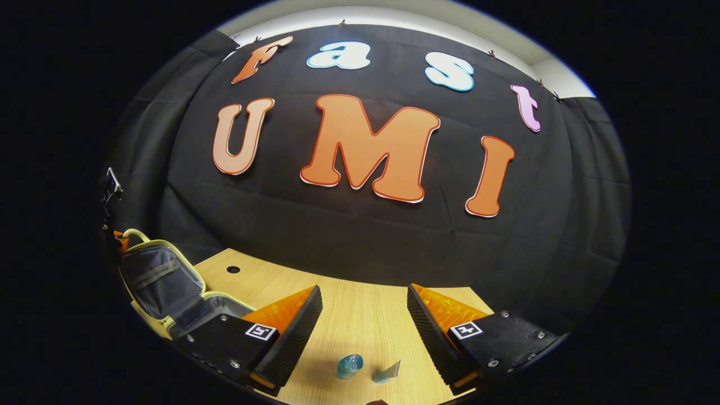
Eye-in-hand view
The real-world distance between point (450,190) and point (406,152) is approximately 18.2cm.
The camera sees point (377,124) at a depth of 45.0cm.
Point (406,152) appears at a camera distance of 46.1cm.
